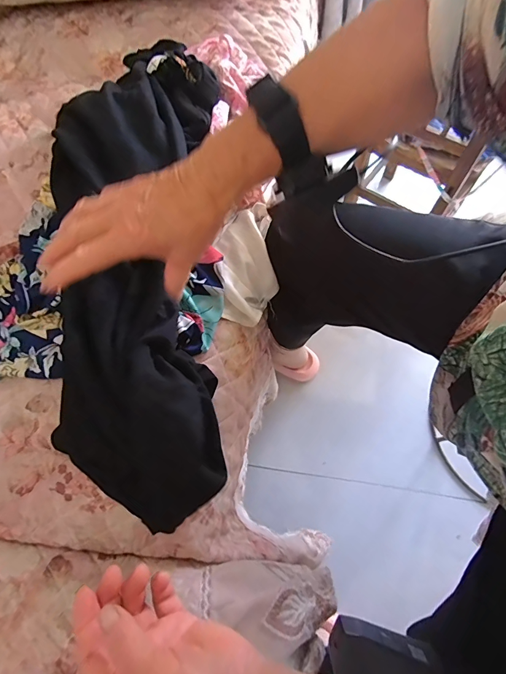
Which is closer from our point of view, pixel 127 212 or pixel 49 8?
pixel 127 212

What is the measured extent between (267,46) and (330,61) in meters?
0.586

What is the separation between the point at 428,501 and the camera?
2.372 feet

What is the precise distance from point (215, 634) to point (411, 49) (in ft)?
1.331

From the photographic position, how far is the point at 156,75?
0.471 meters

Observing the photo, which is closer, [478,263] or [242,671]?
[242,671]

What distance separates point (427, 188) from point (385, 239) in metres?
0.660

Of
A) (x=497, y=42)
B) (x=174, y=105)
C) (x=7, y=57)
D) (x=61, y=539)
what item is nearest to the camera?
(x=497, y=42)

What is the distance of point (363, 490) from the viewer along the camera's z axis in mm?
767

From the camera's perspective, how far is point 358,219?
1.313 ft

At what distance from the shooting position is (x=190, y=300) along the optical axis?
0.401 metres

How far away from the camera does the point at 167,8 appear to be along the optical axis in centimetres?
70.7

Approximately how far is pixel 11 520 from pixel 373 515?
2.205ft

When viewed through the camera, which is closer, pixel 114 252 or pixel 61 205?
pixel 114 252

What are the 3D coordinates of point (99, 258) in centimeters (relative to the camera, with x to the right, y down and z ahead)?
(-11.7, -5.9, 26.8)

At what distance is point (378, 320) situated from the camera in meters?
0.441

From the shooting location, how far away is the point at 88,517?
1.112 feet

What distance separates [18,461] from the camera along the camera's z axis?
1.152 ft

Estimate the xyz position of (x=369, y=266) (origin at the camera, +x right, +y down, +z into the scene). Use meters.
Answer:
(0.133, -0.081, 0.403)

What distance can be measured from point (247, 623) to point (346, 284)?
0.357 meters

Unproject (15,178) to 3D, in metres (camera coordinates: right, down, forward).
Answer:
(-0.316, -0.210, 0.469)

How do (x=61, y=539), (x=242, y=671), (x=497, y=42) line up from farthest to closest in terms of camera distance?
(x=61, y=539), (x=242, y=671), (x=497, y=42)
